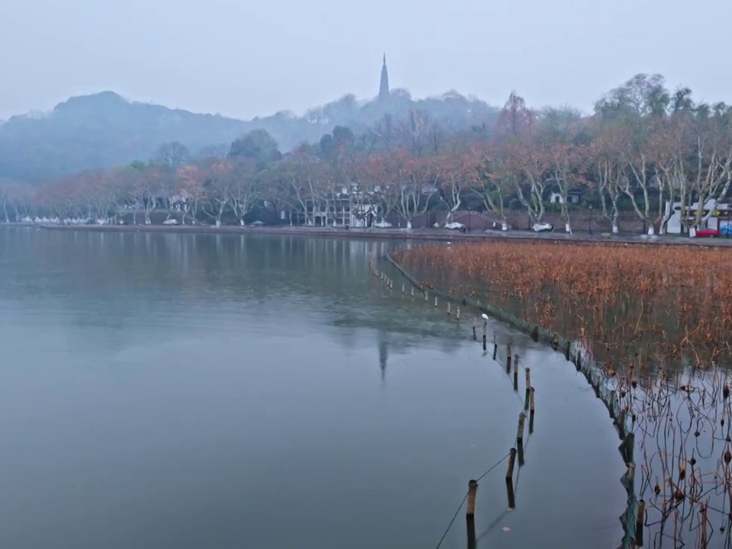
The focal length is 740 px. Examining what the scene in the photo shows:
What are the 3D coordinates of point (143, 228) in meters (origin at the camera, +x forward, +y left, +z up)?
(71.40, 20.99, 4.37)

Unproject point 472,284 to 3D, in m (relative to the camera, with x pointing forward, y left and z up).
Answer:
(23.19, -3.33, -0.32)

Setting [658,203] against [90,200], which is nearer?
[658,203]

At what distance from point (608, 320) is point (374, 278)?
11.9 metres

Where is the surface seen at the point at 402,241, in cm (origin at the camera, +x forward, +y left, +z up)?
(4922, -246, 220)

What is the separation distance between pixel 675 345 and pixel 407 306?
28.2 feet

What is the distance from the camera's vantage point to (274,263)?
34.8 m

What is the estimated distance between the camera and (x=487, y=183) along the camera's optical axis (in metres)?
54.0

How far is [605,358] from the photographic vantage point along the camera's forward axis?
42.9ft

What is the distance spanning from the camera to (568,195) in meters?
54.8

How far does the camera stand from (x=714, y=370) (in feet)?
33.2

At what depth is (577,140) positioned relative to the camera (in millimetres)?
51846

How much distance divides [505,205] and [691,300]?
3857 cm

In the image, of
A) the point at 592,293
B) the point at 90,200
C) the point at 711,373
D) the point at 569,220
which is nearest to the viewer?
the point at 711,373

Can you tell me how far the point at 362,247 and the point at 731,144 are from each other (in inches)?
836

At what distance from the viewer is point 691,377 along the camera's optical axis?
10.9 m

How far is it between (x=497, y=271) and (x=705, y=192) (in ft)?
69.0

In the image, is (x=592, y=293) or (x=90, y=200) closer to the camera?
(x=592, y=293)

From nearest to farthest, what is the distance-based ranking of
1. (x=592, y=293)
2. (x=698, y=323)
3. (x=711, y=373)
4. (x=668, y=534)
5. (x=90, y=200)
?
(x=668, y=534) < (x=711, y=373) < (x=698, y=323) < (x=592, y=293) < (x=90, y=200)

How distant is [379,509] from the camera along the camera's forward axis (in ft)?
25.1

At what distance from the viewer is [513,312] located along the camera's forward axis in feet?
59.3

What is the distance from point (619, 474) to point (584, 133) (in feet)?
160
